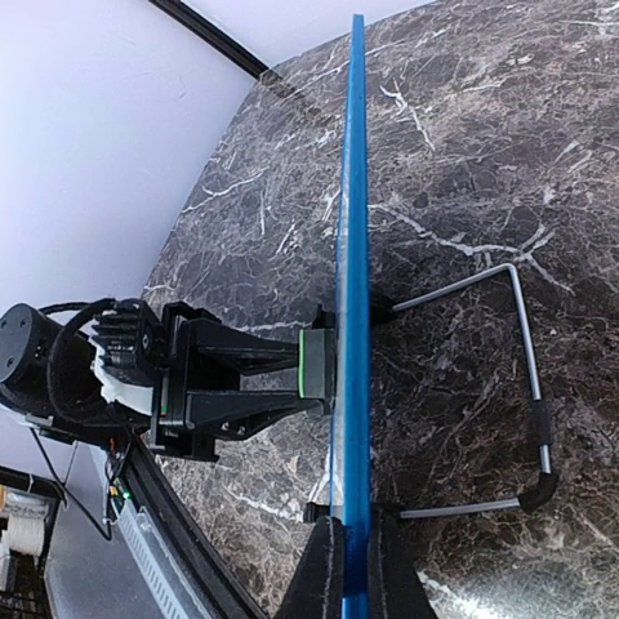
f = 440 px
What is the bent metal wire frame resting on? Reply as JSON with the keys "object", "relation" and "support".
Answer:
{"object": "bent metal wire frame", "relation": "on", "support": "dark stone-look surface"}
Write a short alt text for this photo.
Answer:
Robot arm beside a thin blue object held upright in a gripper
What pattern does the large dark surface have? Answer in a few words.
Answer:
Marbled, with pale veins
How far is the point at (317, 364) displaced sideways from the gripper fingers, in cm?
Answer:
2.0 cm to the left
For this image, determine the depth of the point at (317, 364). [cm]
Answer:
23.9 cm
